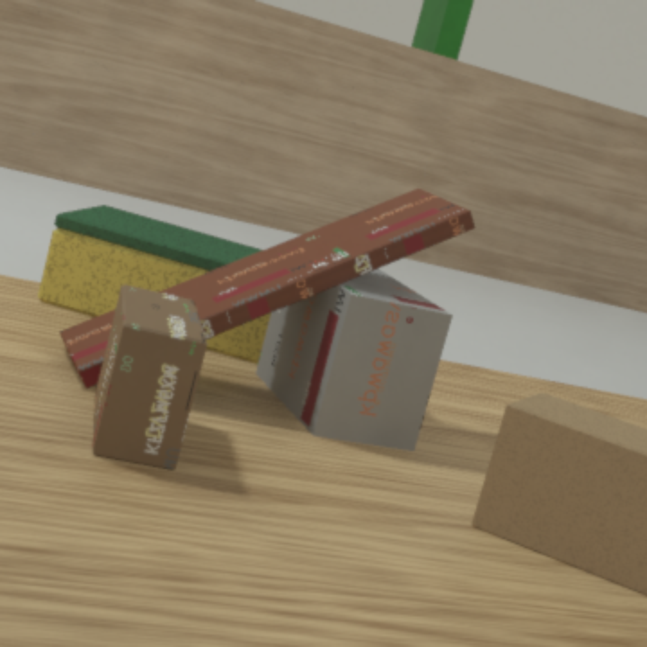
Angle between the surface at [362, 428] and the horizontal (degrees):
90°
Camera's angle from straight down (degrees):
80°
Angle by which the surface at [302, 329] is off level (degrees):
90°
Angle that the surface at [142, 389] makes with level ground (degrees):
90°
